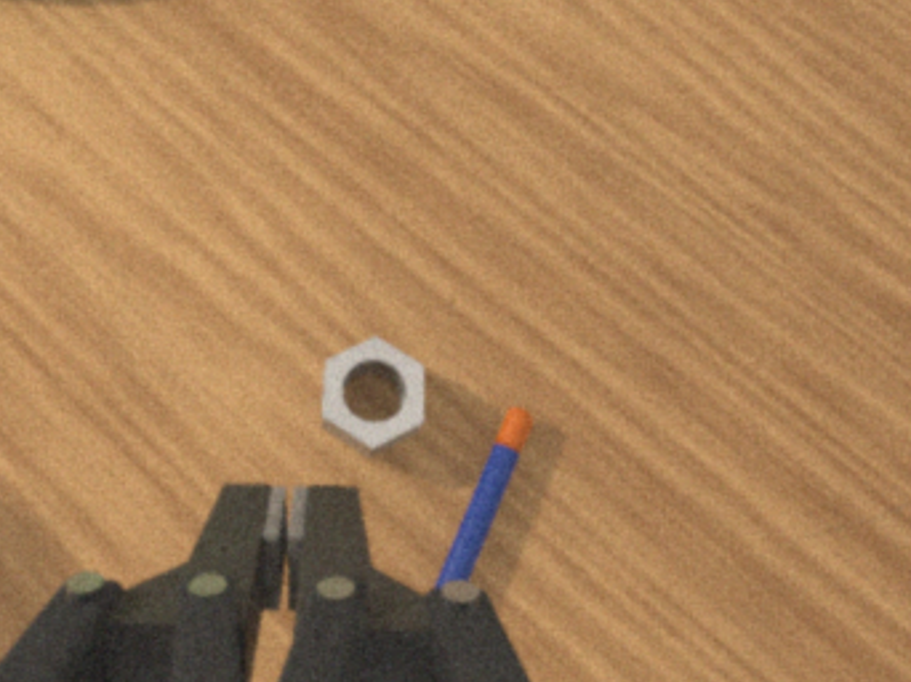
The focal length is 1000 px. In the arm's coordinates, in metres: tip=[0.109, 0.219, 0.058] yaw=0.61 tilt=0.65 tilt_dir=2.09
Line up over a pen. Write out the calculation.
Pen: pixel (451, 568)
Going straight down, the gripper lands at: (286, 578)
Gap right in the picture: about 0.041 m
Gap up in the picture: about 0.002 m
Picture right, in the arm's axes = (cos(yaw), sin(yaw)) = (cos(0.61), sin(0.61)) = (0.820, 0.573)
Picture up, in the arm's axes = (-sin(yaw), cos(yaw)) = (-0.573, 0.820)
Move = gap right * picture right + gap up * picture up = 0.041 * (0.820, 0.573) + 0.002 * (-0.573, 0.820) = (0.032, 0.025) m
Target = tip + move = (0.109, 0.219) + (0.032, 0.025) = (0.141, 0.244) m
Length of the move = sqrt(0.032^2 + 0.025^2) = 0.041 m
Lined up already (within 0.02 m)? 0.041 >= 0.02, so no
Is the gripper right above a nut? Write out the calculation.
Nut: pixel (390, 371)
Going straight down, the gripper lands at: (286, 578)
Gap right in the picture: about 0.025 m
Gap up in the picture: about 0.052 m
Picture right, in the arm's axes = (cos(yaw), sin(yaw)) = (cos(0.61), sin(0.61)) = (0.820, 0.573)
Picture up, in the arm's axes = (-sin(yaw), cos(yaw)) = (-0.573, 0.820)
Move = gap right * picture right + gap up * picture up = 0.025 * (0.820, 0.573) + 0.052 * (-0.573, 0.820) = (-0.009, 0.057) m
Target = tip + move = (0.109, 0.219) + (-0.009, 0.057) = (0.100, 0.276) m
Length of the move = sqrt((-0.009)^2 + 0.057^2) = 0.058 m
Lined up (within 0.02 m)? 0.058 >= 0.02, so no
